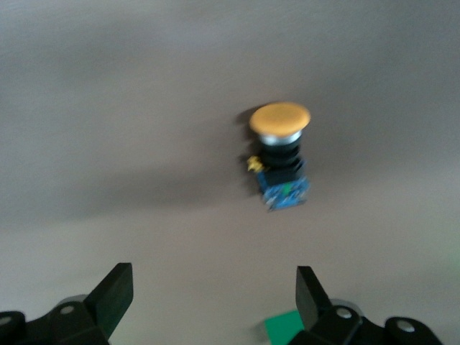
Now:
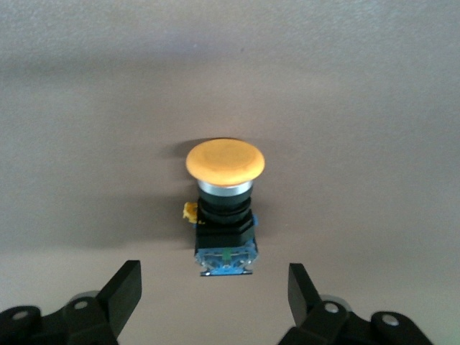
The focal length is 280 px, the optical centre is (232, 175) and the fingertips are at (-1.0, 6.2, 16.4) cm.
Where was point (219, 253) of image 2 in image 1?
[280, 190]
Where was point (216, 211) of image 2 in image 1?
[276, 158]
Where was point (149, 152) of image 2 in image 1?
[218, 123]
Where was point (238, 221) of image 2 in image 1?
[293, 162]
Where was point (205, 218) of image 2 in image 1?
[268, 165]
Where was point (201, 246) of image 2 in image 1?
[266, 188]
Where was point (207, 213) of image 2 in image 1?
[269, 161]
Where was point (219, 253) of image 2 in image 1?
[280, 190]
